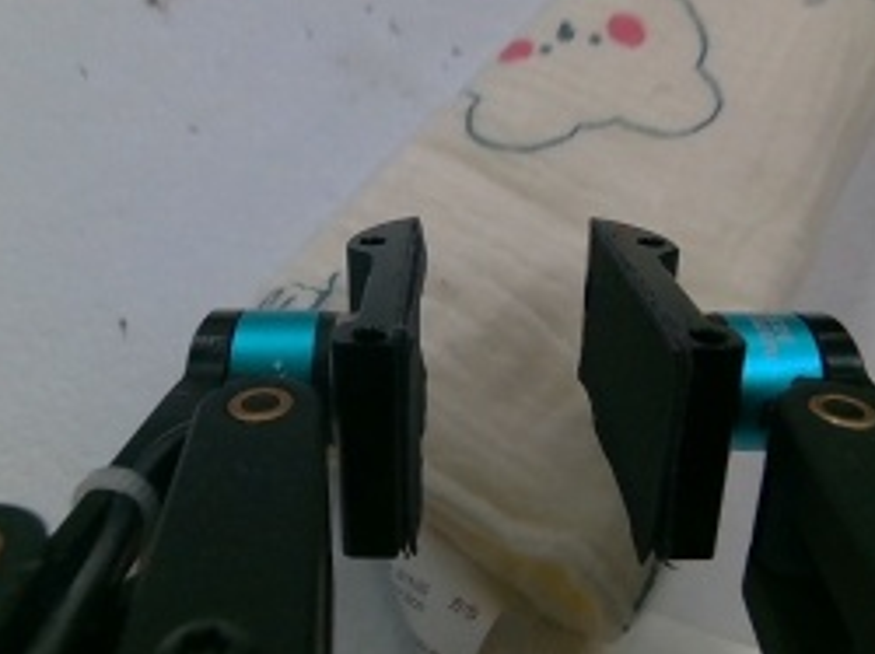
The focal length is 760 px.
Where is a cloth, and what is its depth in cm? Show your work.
Pixel: (670, 110)
Edges: (478, 79), (810, 243)
Apparent size = sqrt((810 - 478)^2 + (243 - 79)^2) = 370 px
True size ≈ 7.1 cm
Distance = focal length * true size / apparent size = 760 * 7.1 / 370 = 14.6 cm
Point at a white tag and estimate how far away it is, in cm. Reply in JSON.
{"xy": [449, 592], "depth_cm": 9.7}
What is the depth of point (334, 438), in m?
0.076
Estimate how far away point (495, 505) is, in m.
0.095
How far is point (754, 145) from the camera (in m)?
0.143
